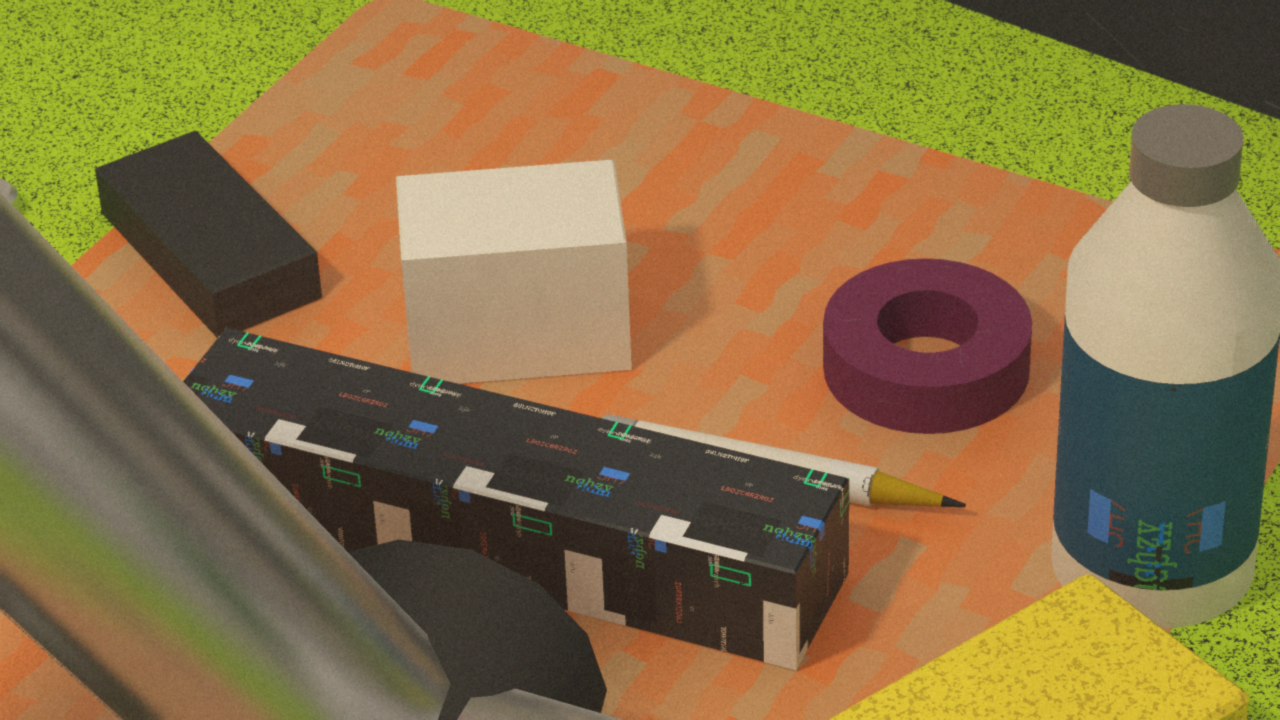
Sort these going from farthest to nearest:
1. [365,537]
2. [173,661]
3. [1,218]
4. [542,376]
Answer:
[542,376] → [365,537] → [173,661] → [1,218]

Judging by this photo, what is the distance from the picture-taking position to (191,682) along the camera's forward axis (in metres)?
0.829

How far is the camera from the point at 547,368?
1117mm

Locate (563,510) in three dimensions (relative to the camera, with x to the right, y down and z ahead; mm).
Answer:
(-22, 43, 1010)

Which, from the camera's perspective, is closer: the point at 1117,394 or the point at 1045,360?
the point at 1117,394

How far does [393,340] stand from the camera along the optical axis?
44.78 inches

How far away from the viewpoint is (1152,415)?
97.1cm

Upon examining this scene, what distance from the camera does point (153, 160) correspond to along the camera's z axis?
1.185m

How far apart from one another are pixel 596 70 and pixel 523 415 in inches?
9.65

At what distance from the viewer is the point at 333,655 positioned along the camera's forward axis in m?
0.848

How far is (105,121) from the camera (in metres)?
1.241

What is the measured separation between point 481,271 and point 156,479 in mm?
300

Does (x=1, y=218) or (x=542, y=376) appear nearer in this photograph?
(x=1, y=218)

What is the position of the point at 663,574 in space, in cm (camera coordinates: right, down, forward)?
(0.7, 6.2, 100.8)

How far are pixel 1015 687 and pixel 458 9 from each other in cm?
43.5

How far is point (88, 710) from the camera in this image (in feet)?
3.304

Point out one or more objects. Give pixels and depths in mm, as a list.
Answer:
- block [208,234]: 1151 mm

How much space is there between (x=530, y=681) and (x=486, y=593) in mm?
27
